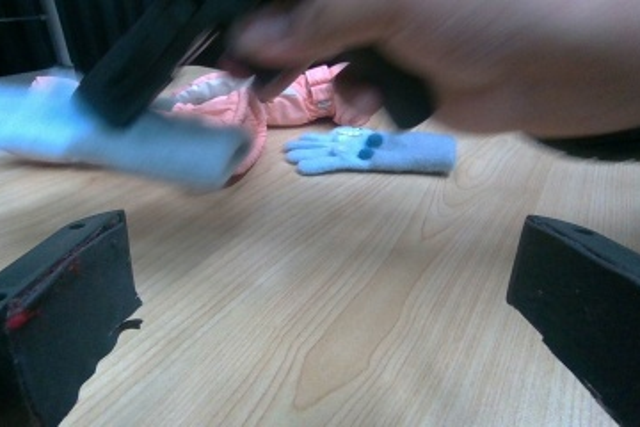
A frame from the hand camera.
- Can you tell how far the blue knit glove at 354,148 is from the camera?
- 12.0 in
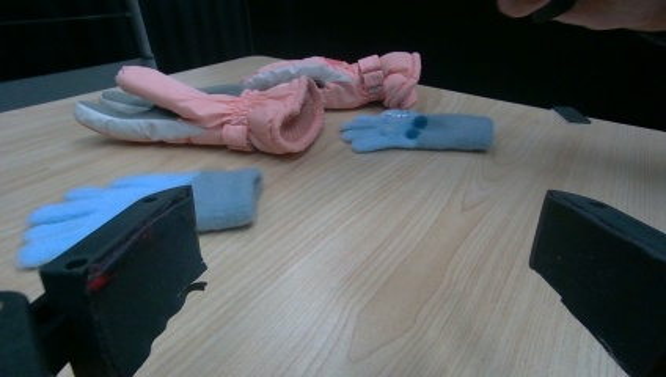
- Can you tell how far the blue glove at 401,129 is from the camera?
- 11.9 in
